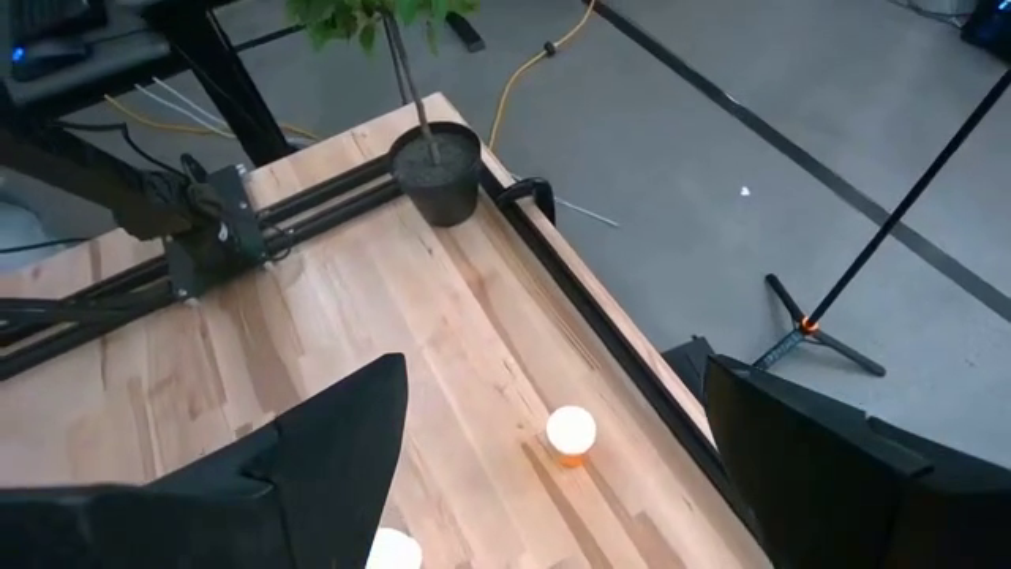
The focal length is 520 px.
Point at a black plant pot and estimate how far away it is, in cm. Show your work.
Pixel: (436, 184)
Edges: (392, 174), (477, 174)
Span in pixels = 477 - 392 = 85 px
Real span ≈ 10.7 cm
Depth = focal length × real span / span in pixels = 520 × 10.7 / 85 = 65.5 cm
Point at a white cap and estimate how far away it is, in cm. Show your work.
Pixel: (571, 421)
Edges: (547, 430), (596, 430)
Span in pixels = 596 - 547 = 49 px
Real span ≈ 4.5 cm
Depth = focal length × real span / span in pixels = 520 × 4.5 / 49 = 47.8 cm
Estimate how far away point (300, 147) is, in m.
2.116
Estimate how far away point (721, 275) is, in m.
1.626
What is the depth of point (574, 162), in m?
1.963
